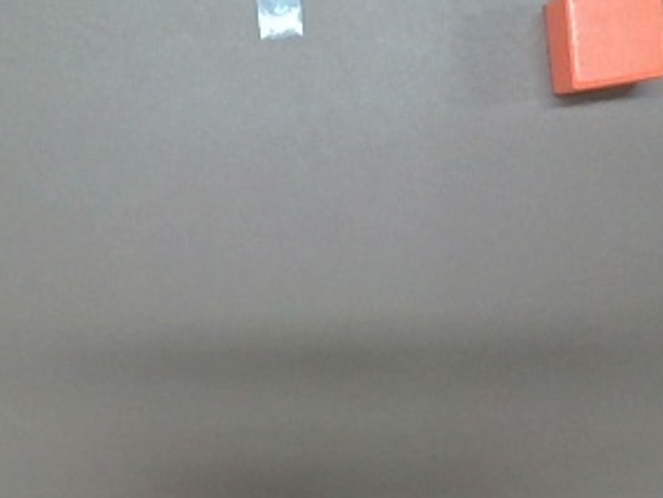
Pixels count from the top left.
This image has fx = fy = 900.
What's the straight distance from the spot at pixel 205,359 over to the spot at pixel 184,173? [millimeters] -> 111
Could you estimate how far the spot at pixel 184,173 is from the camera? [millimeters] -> 537
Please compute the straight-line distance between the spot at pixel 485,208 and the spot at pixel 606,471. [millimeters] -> 181
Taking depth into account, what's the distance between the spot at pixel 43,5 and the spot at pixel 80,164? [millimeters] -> 89
